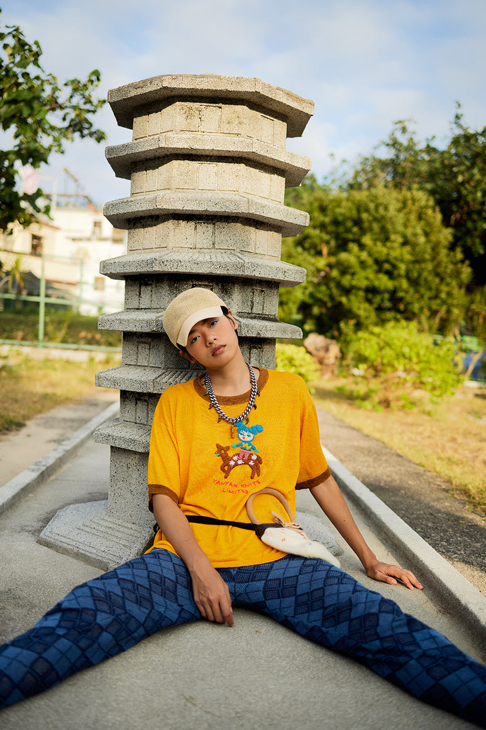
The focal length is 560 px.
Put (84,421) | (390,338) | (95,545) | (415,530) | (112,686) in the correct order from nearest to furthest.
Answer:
(112,686) < (95,545) < (415,530) < (84,421) < (390,338)

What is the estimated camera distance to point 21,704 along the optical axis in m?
1.81

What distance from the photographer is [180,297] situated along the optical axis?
256cm

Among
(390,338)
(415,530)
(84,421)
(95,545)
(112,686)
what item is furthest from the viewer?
(390,338)

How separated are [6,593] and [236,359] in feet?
5.05

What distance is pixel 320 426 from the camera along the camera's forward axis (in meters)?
8.34

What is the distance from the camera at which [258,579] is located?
236cm

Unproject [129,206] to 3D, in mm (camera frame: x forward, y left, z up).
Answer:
(3302, 664, 928)

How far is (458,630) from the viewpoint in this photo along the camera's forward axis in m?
2.57

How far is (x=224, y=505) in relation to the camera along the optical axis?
246 cm

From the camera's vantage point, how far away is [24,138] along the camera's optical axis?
622 centimetres

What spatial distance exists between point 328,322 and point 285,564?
38.9 feet

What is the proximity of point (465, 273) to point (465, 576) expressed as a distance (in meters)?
14.1

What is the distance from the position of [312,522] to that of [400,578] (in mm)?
970

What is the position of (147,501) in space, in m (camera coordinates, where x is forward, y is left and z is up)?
(3.22, 0.55, -0.78)

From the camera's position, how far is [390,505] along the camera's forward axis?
4644 mm

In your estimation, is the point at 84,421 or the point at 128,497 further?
the point at 84,421

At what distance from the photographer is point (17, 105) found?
5839mm

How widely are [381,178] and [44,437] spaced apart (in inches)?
756

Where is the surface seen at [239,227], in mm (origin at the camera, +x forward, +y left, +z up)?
(3234, 22, 789)

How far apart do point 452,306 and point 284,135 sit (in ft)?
41.7

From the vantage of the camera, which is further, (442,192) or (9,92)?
(442,192)

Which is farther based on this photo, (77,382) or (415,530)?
(77,382)
